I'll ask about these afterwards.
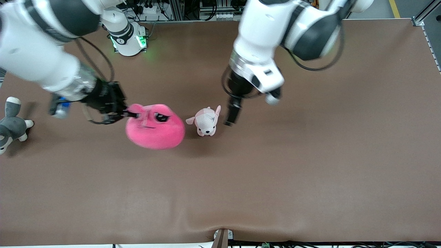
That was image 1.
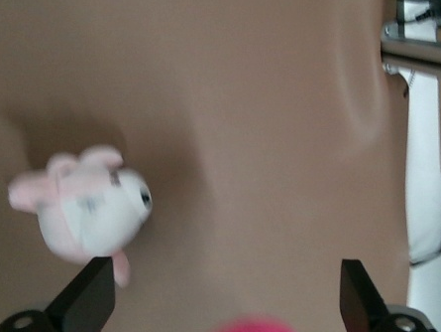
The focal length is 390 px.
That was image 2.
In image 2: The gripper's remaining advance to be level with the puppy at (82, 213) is 0.227 metres.
